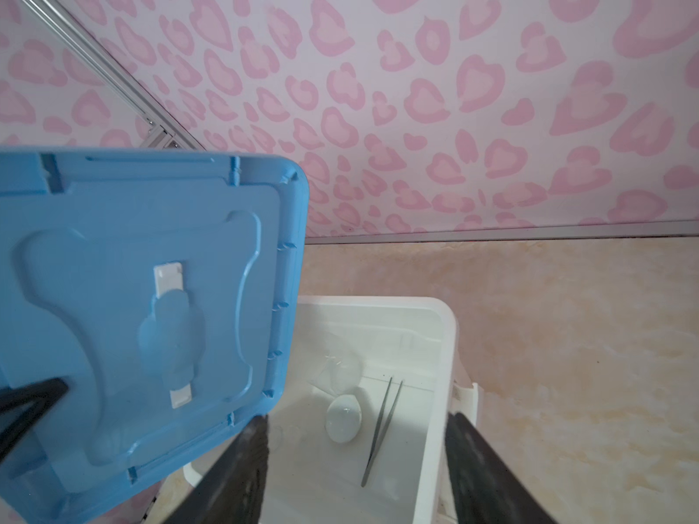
Nudging the blue lid sideways with fingers on its right side in the camera's view: toward the gripper or away from the gripper? away from the gripper
If someone slid the blue lid farther out on the gripper's same side, would it move left or right as seen by the camera? left
